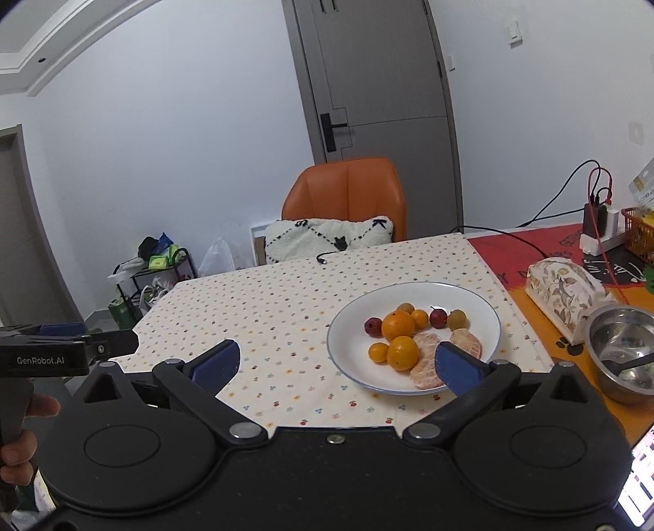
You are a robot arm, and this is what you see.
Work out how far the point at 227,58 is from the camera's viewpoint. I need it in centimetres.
Around 143.8 centimetres

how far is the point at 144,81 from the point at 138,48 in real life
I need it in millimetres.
Around 289 millimetres

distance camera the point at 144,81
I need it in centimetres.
Around 145.2 centimetres

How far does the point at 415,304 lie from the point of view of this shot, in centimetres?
Around 41.2 centimetres

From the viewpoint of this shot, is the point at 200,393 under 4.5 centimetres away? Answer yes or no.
No

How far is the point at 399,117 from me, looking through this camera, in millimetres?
Around 1599 millimetres

